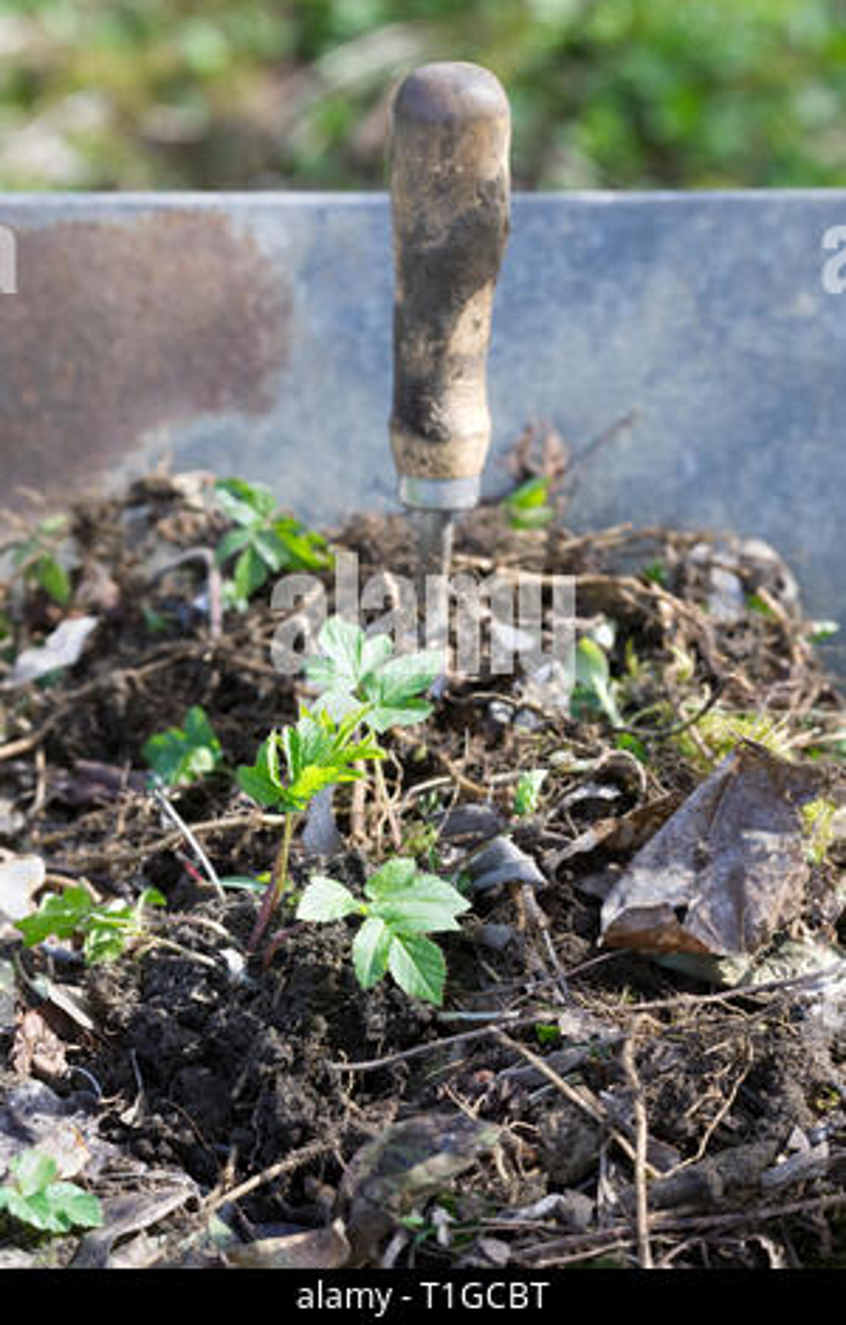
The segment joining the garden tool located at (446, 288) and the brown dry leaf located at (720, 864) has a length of 16 centimeters.
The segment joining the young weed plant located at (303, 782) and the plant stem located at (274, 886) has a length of 3 centimeters.
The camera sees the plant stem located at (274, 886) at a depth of 53 centimeters.
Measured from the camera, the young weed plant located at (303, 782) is 51 centimeters away.
